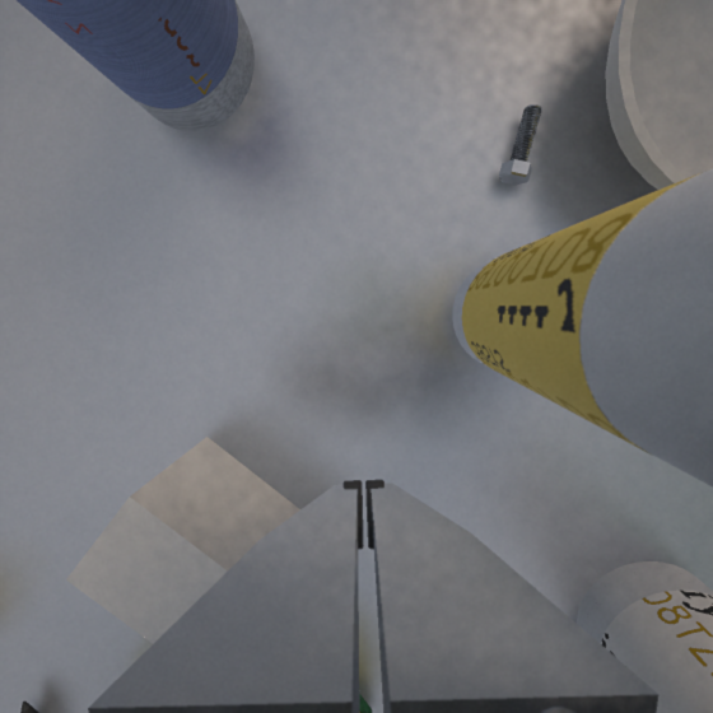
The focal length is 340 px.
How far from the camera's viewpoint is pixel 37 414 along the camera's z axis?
0.150m

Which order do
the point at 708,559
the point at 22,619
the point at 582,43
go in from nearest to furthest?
the point at 582,43, the point at 708,559, the point at 22,619

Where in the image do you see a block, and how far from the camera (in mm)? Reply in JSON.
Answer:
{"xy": [178, 539], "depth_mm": 102}

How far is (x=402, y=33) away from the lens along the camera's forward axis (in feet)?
0.397

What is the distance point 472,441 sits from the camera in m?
0.141

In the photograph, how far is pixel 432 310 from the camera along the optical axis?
0.134m

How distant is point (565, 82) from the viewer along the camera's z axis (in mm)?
120

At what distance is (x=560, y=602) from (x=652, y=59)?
0.692ft

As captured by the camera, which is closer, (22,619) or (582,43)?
(582,43)

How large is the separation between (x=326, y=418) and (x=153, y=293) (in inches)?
3.45

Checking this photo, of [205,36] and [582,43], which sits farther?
[582,43]

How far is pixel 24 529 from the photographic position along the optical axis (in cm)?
15.9

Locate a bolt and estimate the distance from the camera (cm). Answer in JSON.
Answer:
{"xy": [521, 148], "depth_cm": 11.8}

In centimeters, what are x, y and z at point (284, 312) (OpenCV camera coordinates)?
(-2.9, -1.8, 13.8)

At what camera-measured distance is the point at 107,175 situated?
134 millimetres

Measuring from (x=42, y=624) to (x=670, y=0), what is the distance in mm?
356

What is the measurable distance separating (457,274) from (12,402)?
19.9 cm

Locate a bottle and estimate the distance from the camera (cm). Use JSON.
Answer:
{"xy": [611, 321], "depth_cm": 4.4}

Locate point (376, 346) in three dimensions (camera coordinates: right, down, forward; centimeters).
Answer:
(0.8, -0.4, 13.8)

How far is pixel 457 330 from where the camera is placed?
129 mm
